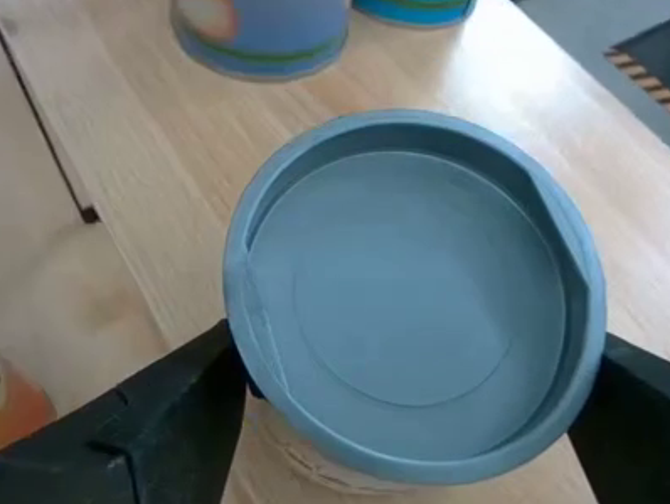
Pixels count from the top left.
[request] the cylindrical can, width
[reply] 6.2 centimeters.
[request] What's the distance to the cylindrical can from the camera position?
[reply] 9.6 centimeters.
